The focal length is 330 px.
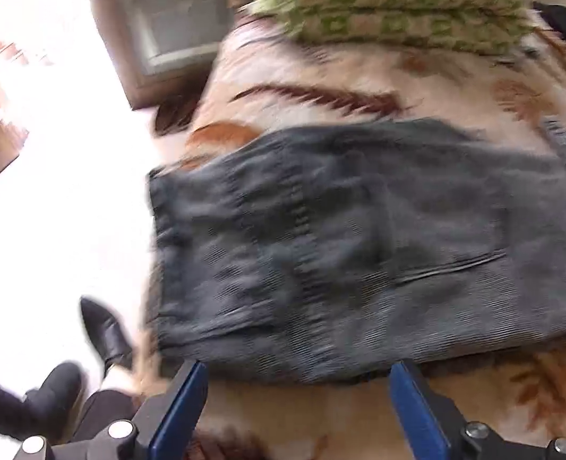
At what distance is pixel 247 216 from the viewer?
0.208 m

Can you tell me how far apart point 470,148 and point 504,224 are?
0.240ft

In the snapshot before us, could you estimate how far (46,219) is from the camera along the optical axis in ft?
3.173

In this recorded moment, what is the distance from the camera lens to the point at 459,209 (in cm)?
22.6

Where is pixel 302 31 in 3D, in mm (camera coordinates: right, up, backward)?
(27, 319, -450)

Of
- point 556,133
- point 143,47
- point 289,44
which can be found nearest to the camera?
point 556,133

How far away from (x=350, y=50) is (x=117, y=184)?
0.883 metres

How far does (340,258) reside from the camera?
192 millimetres

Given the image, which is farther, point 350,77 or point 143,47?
point 143,47

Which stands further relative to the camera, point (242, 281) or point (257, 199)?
point (257, 199)

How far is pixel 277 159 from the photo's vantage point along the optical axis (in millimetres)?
225

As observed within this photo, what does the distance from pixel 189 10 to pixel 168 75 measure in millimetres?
303

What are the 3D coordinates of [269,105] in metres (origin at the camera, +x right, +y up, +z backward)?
(-0.017, 0.147, -0.366)

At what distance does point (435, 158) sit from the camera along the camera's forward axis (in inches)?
9.55

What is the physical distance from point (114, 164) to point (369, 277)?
3.816 ft

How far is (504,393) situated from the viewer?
160 mm

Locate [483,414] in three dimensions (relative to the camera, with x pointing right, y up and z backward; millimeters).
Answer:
(129, -114, -155)

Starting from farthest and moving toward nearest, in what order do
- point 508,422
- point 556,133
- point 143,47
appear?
point 143,47, point 556,133, point 508,422

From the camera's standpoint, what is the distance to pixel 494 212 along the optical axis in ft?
0.733

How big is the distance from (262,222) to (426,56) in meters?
0.439

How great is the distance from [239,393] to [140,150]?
1.130m

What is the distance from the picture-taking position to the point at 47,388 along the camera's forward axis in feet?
1.694

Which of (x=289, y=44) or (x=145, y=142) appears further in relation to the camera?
(x=145, y=142)
